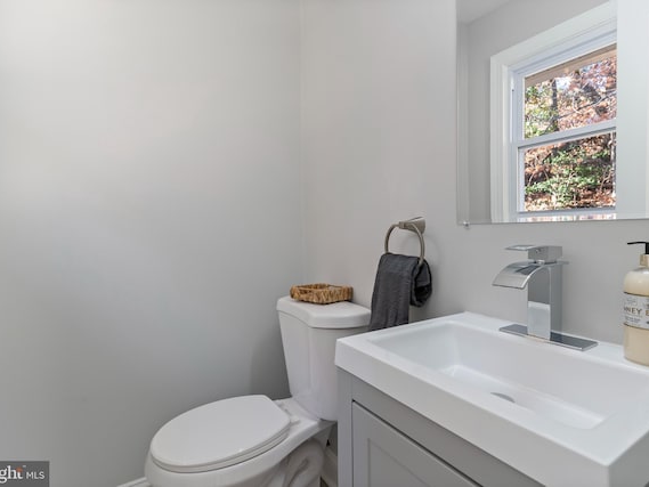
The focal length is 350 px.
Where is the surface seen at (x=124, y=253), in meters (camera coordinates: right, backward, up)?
(-0.78, -1.39, -0.04)

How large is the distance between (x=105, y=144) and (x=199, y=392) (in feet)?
3.54

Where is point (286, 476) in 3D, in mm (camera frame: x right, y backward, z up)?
(-128, -1203, -800)

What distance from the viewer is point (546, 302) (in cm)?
71

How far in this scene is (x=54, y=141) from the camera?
50.4 inches

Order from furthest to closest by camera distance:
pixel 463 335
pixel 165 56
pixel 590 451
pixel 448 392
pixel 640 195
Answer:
pixel 165 56 → pixel 463 335 → pixel 640 195 → pixel 448 392 → pixel 590 451

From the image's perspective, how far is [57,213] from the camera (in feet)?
4.23

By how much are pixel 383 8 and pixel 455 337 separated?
3.69 feet

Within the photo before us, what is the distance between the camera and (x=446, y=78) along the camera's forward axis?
987 mm

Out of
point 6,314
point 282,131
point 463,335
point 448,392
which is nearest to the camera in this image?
point 448,392

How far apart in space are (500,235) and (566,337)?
0.89 ft

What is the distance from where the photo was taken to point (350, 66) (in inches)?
55.1

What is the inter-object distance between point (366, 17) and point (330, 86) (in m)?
0.31

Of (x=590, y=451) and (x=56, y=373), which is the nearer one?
(x=590, y=451)

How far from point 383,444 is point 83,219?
4.28 ft

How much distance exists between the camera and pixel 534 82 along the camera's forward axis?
827 mm

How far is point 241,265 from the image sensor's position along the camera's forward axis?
161 centimetres

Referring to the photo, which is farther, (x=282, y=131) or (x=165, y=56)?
(x=282, y=131)

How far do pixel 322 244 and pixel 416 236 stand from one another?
600 millimetres

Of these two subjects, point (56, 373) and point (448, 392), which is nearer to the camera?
point (448, 392)

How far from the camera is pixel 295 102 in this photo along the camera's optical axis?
175 centimetres

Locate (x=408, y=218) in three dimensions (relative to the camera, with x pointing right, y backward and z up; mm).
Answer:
(276, -1126, 82)

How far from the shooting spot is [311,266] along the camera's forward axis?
171 centimetres
